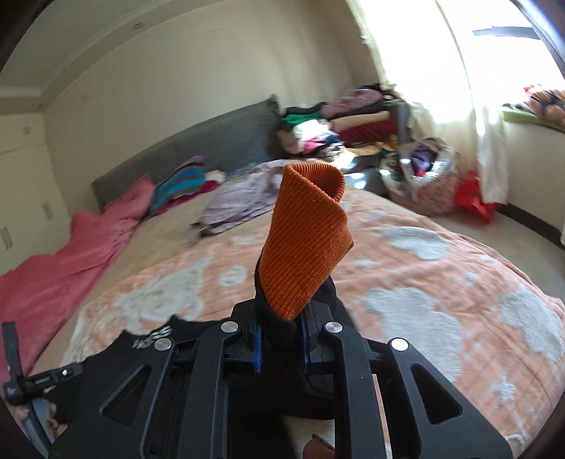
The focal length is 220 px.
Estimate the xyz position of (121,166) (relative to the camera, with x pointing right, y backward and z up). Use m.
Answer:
(-1.690, -1.765, 0.696)

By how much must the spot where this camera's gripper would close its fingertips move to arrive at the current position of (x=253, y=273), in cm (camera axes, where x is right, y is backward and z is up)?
(-5.8, -31.3, -5.0)

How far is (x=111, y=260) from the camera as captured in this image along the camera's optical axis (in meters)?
0.90

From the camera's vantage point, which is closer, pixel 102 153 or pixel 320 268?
pixel 320 268

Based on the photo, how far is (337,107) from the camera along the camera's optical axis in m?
1.50

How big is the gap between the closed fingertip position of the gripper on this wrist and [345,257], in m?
0.28

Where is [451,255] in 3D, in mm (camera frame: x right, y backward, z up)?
(284, -276, -39)

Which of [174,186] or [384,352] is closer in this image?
[384,352]

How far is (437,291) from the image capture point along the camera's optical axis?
0.771 feet

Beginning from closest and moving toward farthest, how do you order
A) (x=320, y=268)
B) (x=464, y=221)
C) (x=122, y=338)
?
(x=320, y=268) < (x=122, y=338) < (x=464, y=221)

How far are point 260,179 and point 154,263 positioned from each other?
1.729ft

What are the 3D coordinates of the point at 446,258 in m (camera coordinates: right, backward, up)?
(0.269, -0.274, -0.043)

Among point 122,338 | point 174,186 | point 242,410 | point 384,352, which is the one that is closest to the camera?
point 384,352

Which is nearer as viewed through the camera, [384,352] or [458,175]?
[384,352]

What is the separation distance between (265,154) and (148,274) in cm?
160.6

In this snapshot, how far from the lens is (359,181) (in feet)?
4.84

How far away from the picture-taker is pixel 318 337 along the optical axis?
75mm

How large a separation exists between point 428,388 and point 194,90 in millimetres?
2486

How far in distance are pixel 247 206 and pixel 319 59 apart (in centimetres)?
220.2

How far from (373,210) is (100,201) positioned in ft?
8.28

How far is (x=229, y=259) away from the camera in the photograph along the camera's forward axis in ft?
1.70

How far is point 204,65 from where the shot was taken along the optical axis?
168.4cm

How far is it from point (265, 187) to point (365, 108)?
4.083ft

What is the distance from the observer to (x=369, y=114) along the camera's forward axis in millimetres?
1402

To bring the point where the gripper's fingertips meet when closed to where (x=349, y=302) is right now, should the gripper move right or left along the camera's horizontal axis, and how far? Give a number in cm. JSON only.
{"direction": "right", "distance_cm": 9.7}

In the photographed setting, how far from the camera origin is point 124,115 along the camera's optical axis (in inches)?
65.46

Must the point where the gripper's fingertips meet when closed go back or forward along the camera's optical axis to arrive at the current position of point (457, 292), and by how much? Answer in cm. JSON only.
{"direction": "forward", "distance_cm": 8.7}
